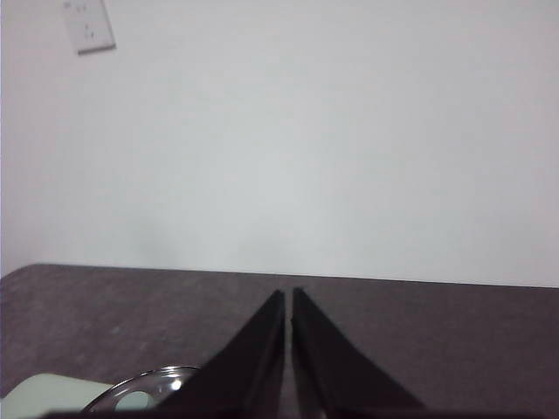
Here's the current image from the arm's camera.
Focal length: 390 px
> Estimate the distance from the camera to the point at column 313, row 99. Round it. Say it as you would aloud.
Twenty-seven inches.
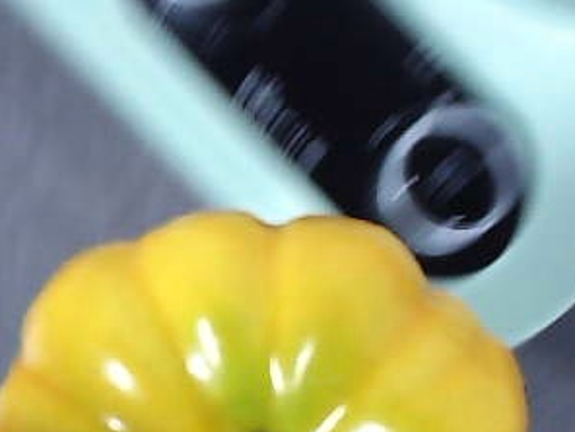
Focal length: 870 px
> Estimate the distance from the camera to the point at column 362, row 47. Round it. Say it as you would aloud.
Ten inches.
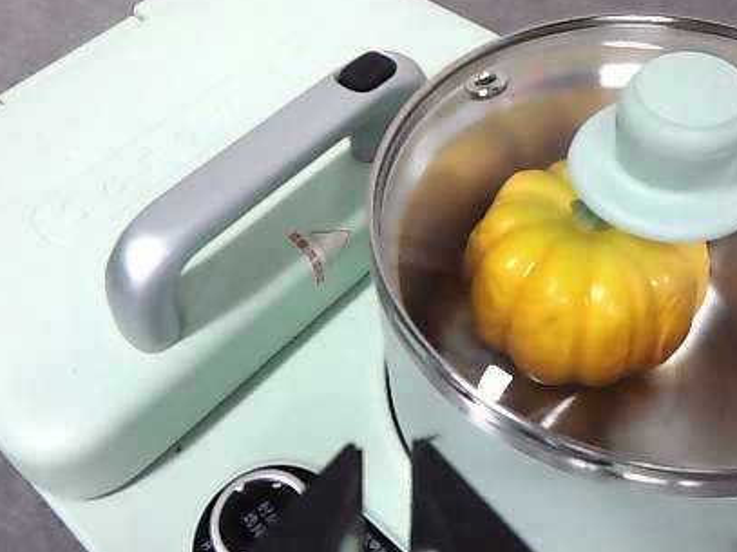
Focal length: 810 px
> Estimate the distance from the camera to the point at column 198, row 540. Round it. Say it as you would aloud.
Eleven inches.
